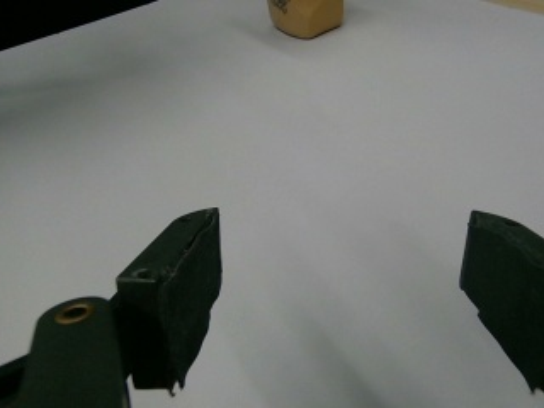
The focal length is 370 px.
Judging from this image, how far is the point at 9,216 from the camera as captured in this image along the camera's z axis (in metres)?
0.270

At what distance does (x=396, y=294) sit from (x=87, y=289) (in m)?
0.166

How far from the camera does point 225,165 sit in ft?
0.866

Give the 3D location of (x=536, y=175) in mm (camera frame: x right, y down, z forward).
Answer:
(155, -16, 202)

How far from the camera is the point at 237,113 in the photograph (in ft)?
1.011

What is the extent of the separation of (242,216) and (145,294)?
0.158 m

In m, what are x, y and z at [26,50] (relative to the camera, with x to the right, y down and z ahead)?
(-0.311, -0.196, 0.497)

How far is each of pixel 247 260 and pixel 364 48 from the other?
249mm

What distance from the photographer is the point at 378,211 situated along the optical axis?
20.8 cm

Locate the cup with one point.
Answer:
[305,16]

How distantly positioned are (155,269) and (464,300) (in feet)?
0.481

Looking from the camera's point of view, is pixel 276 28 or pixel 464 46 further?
pixel 276 28

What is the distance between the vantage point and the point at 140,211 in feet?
0.815

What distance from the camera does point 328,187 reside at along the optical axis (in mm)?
229

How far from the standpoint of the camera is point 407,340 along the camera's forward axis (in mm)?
156

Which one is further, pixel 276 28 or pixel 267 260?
pixel 276 28

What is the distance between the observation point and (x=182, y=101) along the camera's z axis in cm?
33.8
